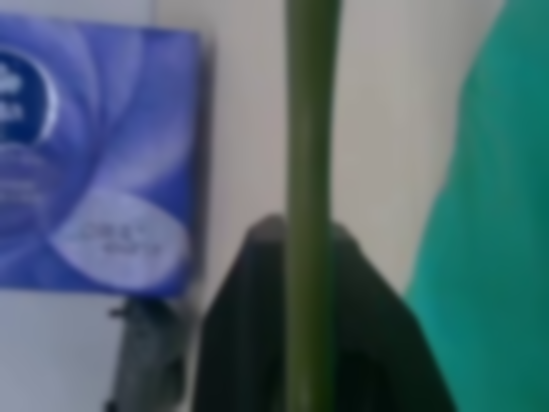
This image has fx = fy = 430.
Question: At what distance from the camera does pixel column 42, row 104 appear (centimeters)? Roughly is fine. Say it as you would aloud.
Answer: Thirty-six centimetres

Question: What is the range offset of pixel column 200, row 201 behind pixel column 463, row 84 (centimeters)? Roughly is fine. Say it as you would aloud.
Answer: Twenty-three centimetres

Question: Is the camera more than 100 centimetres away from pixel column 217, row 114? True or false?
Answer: False

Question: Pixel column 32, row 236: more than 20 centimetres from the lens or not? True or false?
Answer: True

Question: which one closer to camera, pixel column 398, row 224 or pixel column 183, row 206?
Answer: Pixel column 398, row 224

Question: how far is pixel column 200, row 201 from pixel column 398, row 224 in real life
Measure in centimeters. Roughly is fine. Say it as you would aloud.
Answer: Twenty-four centimetres

